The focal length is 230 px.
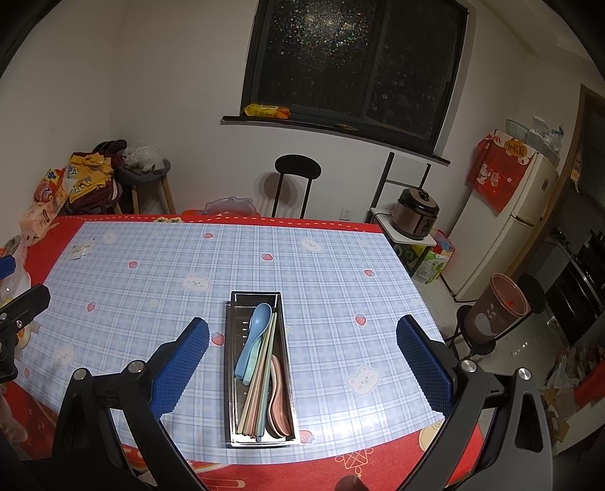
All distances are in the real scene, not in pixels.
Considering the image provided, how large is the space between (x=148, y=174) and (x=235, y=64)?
0.732 m

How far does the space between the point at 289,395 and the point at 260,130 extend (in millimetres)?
1257

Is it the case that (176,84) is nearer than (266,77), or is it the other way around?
(176,84)

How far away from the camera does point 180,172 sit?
121.6 centimetres

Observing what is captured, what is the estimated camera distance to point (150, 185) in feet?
4.015

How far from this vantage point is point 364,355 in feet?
1.348

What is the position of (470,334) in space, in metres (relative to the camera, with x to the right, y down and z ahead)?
(0.782, 0.384, 0.812)

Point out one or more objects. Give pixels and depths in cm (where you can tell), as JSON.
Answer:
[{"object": "blue spoon", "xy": [254, 335], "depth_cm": 38.6}, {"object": "metal utensil tray", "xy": [232, 377], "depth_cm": 30.4}, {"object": "brown bin", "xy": [495, 313], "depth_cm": 68.3}, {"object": "black chair", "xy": [298, 166], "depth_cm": 115.6}, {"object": "pink spoon", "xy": [278, 400], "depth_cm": 30.5}, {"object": "fridge", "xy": [503, 226]}]

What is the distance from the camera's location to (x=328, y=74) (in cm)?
107.4

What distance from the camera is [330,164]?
1.361m

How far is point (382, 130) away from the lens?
1.362m

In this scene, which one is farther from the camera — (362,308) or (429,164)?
(429,164)

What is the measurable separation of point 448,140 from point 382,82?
64.6 centimetres

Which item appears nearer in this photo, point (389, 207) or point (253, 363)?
point (253, 363)

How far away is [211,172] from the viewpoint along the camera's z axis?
1266mm

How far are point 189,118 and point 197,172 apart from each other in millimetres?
342

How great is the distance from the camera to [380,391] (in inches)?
13.92

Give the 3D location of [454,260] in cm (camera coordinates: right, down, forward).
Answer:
(128.5, 7.3, 163.9)
